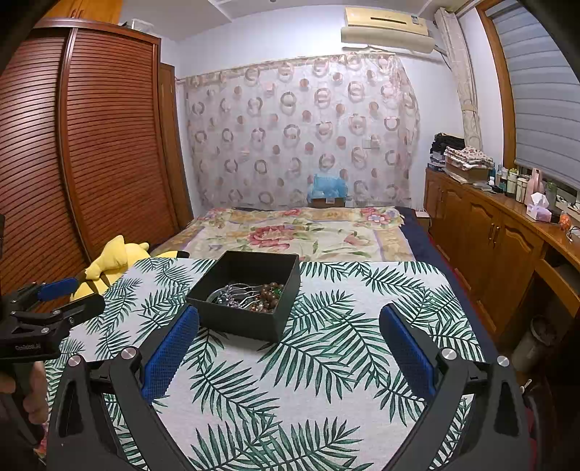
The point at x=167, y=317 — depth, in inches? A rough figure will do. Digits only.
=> 12
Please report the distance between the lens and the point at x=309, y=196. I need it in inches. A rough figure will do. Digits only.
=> 83
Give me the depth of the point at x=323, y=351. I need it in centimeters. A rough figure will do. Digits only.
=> 25
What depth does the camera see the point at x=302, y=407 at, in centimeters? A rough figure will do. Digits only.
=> 18
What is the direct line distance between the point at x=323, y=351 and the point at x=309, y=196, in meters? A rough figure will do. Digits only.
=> 1.95
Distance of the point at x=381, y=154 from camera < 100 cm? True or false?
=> false
